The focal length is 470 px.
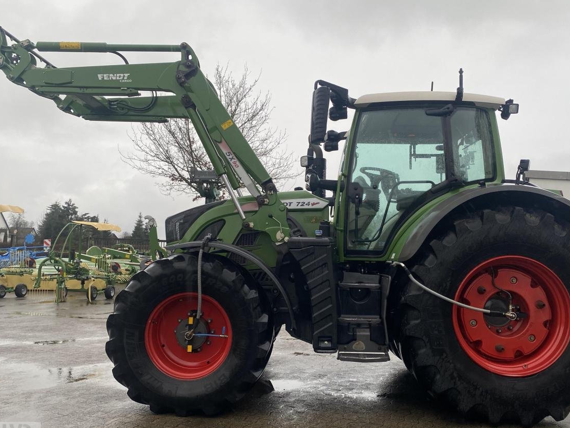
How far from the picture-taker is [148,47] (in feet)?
14.0

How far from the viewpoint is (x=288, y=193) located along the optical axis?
4.41 meters

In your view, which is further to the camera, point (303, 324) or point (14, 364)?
point (14, 364)

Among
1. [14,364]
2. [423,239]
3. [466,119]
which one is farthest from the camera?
[14,364]

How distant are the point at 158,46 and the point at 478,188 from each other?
3.02m

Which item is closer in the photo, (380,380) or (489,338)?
(489,338)

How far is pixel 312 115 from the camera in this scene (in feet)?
12.8

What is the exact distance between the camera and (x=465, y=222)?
11.2 feet

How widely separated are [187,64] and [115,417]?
295 centimetres

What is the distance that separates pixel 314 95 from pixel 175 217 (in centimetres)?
187

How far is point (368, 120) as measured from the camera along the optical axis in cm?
410

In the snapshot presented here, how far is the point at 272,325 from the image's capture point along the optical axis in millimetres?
3876

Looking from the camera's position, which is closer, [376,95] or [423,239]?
[423,239]

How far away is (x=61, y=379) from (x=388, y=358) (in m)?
3.26

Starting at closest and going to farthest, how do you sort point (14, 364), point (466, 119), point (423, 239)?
point (423, 239)
point (466, 119)
point (14, 364)

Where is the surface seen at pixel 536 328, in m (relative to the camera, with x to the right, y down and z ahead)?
(1.88, 0.86, 3.43)

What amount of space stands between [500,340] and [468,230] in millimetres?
870

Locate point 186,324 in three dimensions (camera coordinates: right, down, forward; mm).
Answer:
(-793, 894, 3806)

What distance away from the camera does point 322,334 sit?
3.68 m

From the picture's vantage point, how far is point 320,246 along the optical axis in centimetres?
383

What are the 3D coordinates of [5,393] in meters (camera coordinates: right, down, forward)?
(-2.50, 1.60, 4.25)

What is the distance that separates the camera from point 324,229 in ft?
13.4

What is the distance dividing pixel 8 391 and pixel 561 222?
4.94 m
